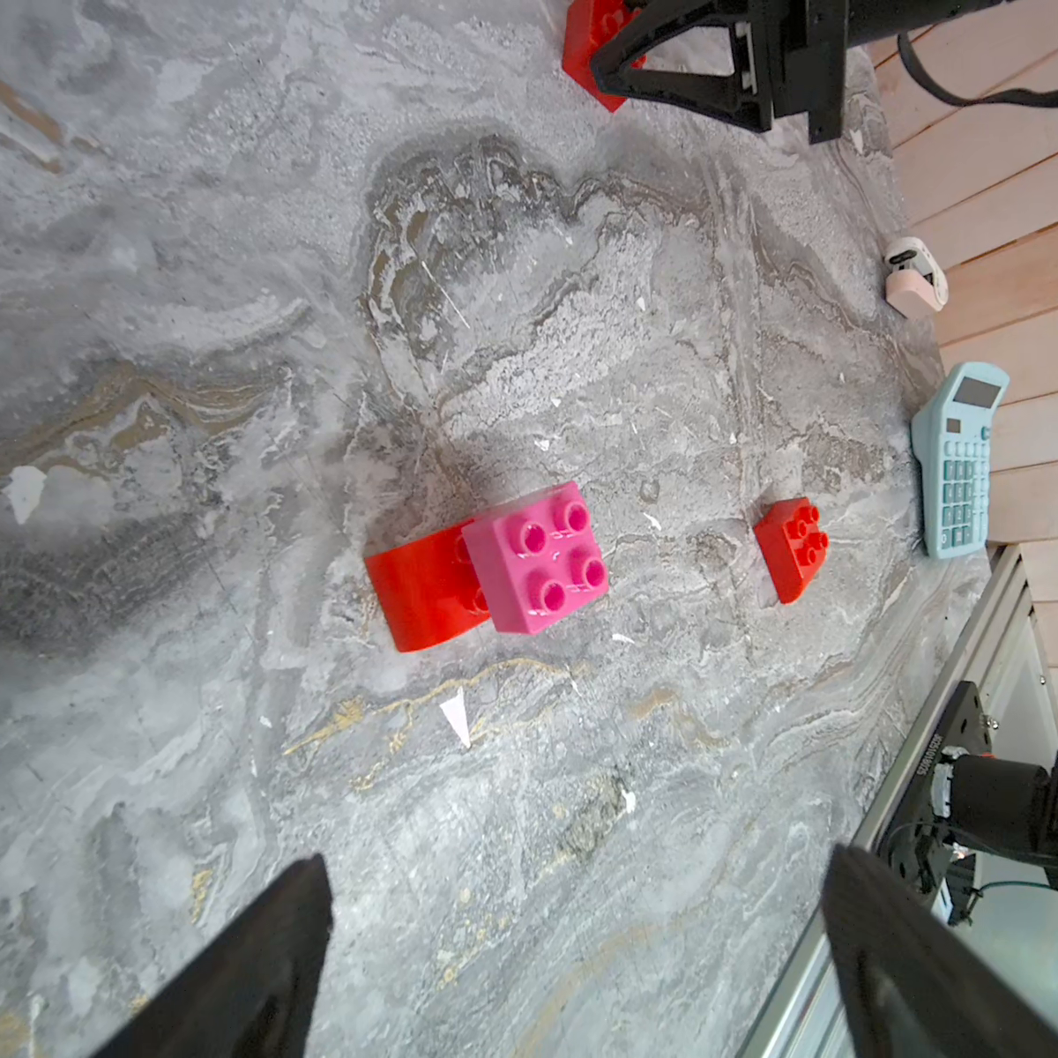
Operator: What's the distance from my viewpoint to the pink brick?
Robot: 0.163 m
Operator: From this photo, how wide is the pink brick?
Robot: 0.035 m
